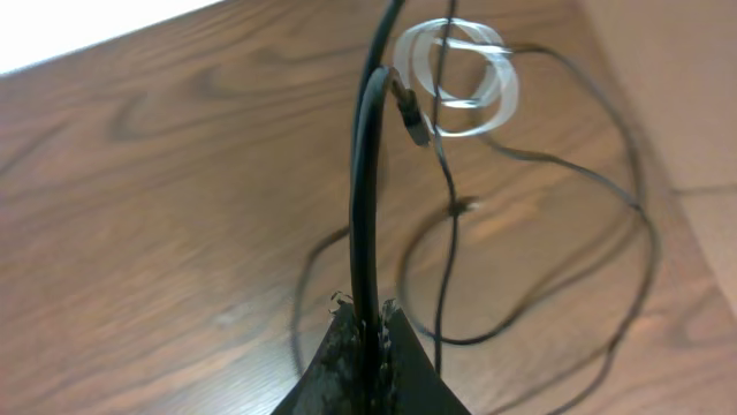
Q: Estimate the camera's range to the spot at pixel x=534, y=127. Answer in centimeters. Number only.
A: 44.0
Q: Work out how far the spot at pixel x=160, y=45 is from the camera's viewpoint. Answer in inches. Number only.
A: 15.5
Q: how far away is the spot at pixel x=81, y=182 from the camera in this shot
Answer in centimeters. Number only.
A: 37.1
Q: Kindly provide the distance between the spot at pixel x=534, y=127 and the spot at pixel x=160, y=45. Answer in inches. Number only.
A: 16.9
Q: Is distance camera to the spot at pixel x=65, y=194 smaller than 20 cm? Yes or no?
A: No.
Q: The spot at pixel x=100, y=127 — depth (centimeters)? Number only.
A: 37.8
